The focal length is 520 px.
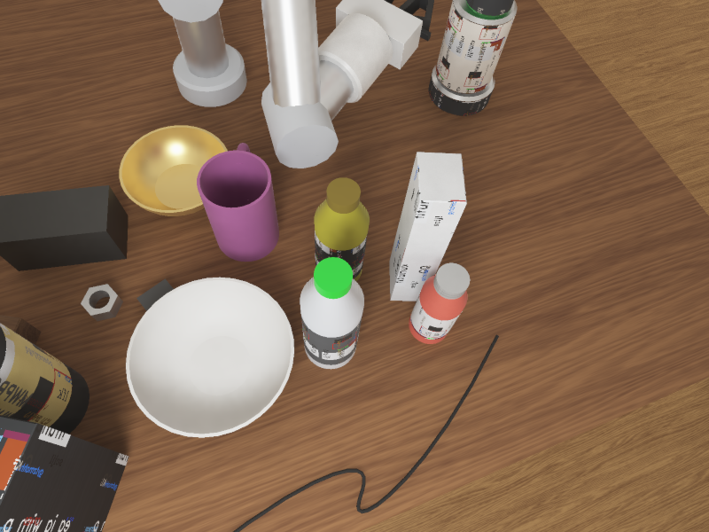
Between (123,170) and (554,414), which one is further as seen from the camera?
(123,170)

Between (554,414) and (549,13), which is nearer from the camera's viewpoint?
(554,414)

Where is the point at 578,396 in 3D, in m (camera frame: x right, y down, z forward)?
(0.232, 0.136, 0.534)

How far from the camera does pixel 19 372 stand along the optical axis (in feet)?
1.280

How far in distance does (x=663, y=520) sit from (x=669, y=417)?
22.8 centimetres

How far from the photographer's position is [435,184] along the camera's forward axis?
0.405m

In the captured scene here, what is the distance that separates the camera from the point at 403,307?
22.40 inches

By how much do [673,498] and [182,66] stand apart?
4.186 ft

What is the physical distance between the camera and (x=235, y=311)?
54.0 centimetres

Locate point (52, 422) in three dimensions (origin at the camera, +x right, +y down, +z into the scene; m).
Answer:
(-0.267, 0.138, 0.455)

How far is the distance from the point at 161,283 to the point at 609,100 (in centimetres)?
64.6

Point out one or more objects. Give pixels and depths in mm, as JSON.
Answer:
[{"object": "can", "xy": [471, 48], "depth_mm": 605}, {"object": "block", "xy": [62, 228], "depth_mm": 522}, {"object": "bottle", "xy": [331, 314], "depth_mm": 417}, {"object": "nut", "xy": [96, 297], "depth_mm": 547}]

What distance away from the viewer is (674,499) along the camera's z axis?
3.672ft

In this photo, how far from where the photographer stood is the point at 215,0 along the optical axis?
0.559 m

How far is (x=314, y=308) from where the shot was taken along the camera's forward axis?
0.420 metres

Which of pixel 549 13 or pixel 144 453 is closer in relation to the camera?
pixel 144 453

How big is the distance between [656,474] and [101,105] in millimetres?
1291

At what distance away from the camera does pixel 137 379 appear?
480 mm
